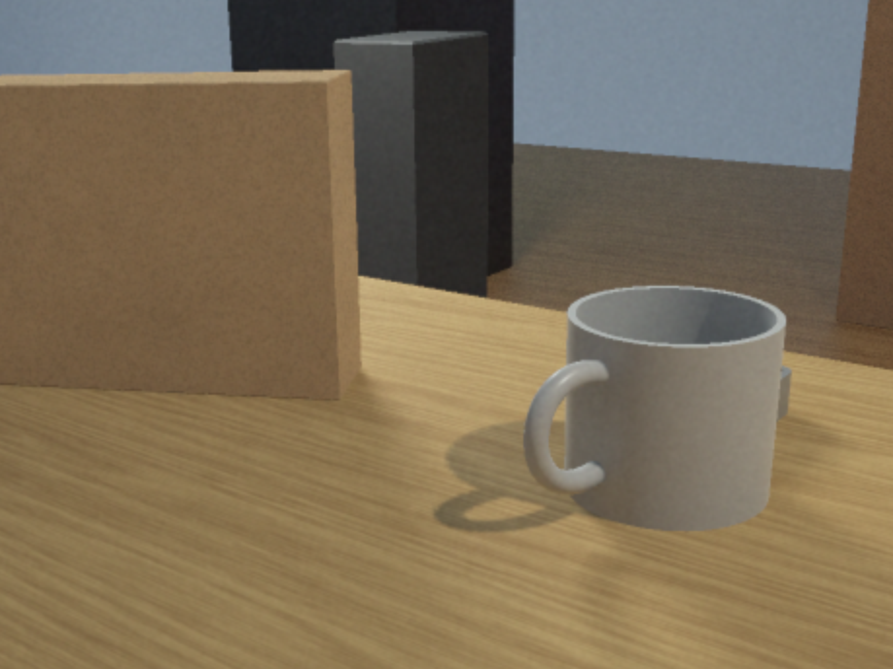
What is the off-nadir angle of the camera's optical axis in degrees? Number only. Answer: 72
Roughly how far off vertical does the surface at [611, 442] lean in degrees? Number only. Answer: 1
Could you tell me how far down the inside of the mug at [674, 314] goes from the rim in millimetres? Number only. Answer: 71
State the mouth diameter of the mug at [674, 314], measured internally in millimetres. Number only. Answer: 81
